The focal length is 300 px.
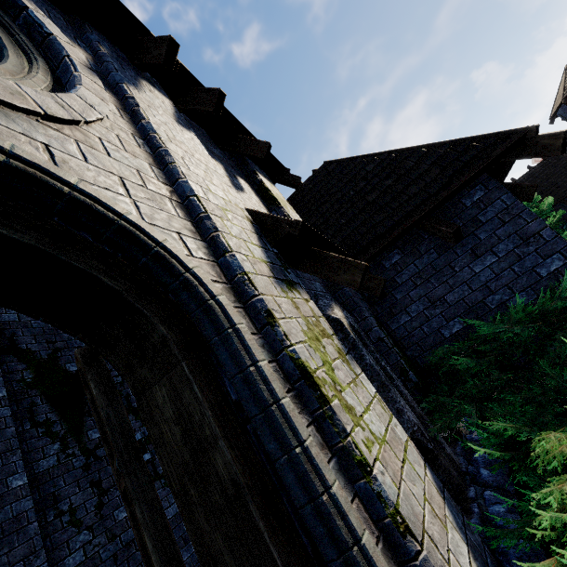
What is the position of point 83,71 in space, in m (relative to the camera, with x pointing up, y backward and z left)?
(1.63, -2.26, 1.54)

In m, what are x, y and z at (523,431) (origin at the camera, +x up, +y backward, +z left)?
(-1.01, -2.05, -1.63)

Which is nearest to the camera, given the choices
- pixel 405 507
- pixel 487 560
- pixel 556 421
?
pixel 405 507

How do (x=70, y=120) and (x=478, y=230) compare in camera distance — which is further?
(x=478, y=230)

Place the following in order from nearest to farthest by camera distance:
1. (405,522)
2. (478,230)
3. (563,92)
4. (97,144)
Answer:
(405,522), (97,144), (478,230), (563,92)

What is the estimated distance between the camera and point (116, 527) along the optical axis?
17.2ft

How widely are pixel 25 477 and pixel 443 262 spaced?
7535 mm

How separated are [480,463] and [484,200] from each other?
383cm

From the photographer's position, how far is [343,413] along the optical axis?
168cm

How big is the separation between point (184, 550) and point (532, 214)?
27.5ft

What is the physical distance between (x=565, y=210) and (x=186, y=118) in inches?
1041

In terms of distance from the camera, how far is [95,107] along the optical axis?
1.99m

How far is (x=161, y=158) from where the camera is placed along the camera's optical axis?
7.60ft

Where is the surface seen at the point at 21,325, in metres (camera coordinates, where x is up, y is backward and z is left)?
(-0.90, -6.20, 5.57)

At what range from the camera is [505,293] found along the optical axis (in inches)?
182

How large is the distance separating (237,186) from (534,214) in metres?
4.90

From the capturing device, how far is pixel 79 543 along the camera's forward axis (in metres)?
4.73

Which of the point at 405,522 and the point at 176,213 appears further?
the point at 176,213

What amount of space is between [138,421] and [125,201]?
21.2ft

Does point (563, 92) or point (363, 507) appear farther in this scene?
point (563, 92)

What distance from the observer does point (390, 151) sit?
6.07 meters

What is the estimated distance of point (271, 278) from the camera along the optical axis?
2.25 m

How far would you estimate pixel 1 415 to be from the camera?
4.78 metres
